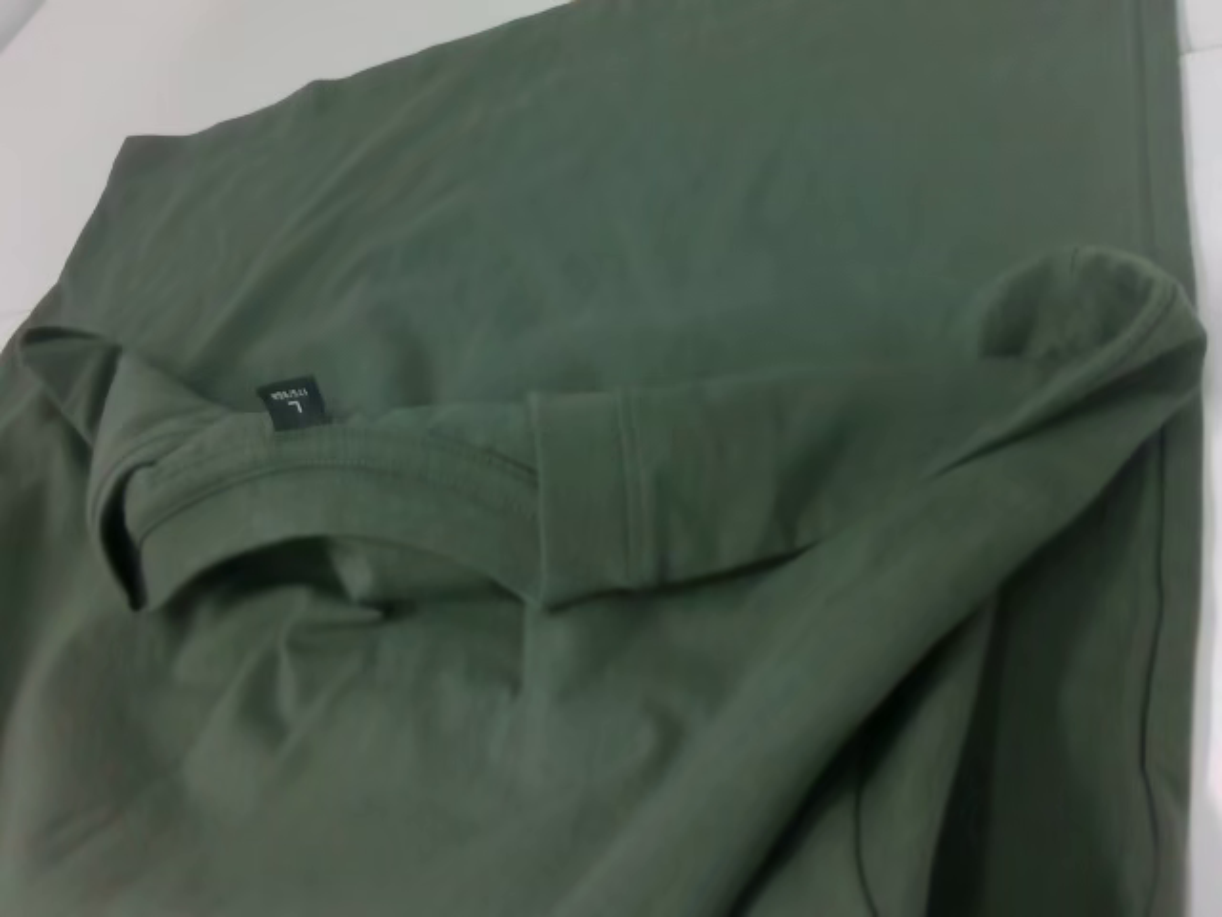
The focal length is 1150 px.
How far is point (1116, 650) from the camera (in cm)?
23.1
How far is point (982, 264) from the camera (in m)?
0.31
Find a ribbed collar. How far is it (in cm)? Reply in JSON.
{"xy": [289, 480], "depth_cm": 38.9}
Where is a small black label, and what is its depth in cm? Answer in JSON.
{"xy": [296, 396], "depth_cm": 41.5}
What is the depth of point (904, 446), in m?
0.28
